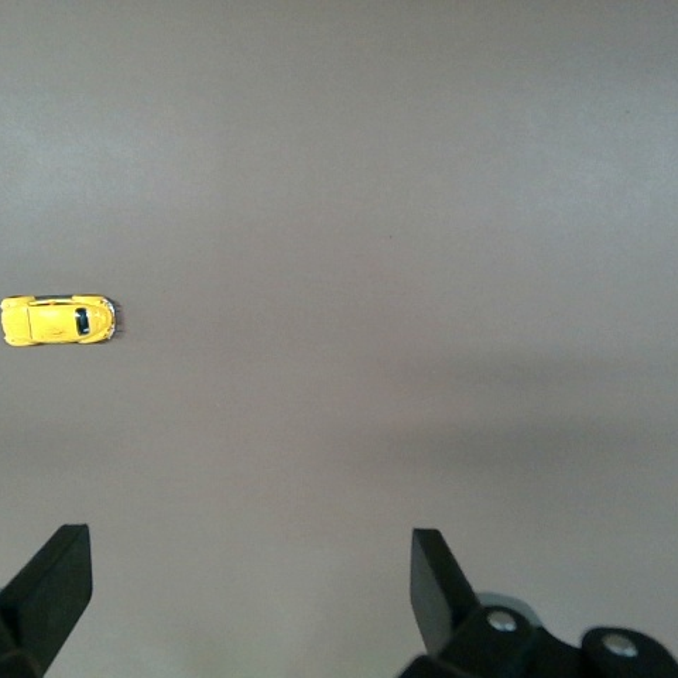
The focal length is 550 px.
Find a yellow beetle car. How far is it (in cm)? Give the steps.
Location: (76, 318)
Edges: (2, 322), (115, 317)
Apparent size = √((115 − 2)² + (322 − 317)²) = 113 px
Actual size ≈ 10.5 cm
Depth = focal length × actual size ÷ apparent size = 550 × 10.5 ÷ 113 = 51.1 cm
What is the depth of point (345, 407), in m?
0.553
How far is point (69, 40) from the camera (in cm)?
49.0
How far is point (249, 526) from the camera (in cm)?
57.8
